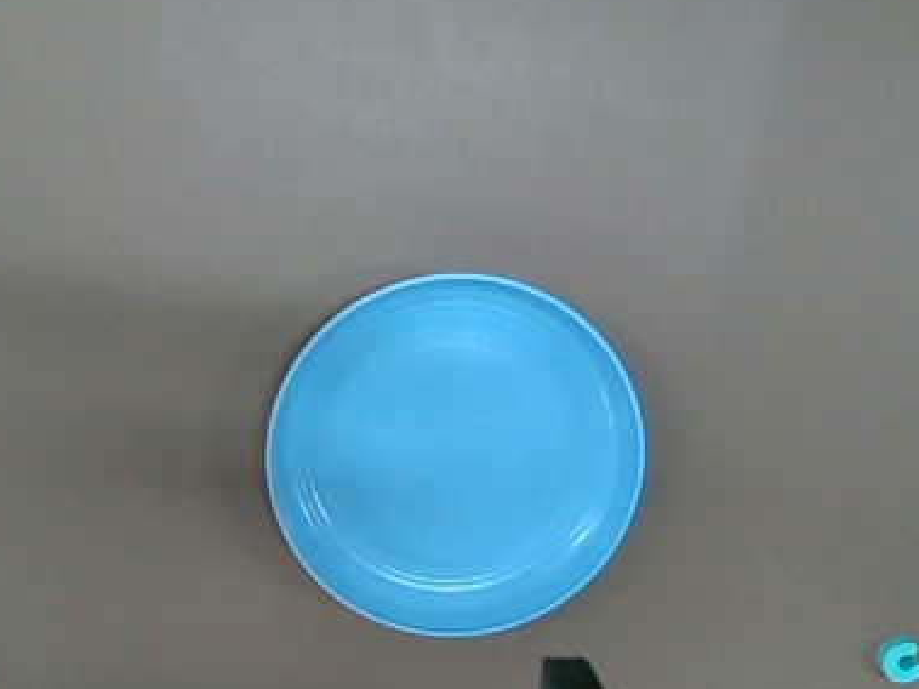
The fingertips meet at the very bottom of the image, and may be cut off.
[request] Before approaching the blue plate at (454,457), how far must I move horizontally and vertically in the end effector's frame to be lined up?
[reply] 8.0 centimeters to the right, 4.1 centimeters down.
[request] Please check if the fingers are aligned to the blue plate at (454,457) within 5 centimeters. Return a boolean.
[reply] False
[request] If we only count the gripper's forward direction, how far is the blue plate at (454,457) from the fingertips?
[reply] Around 34.6 centimeters.
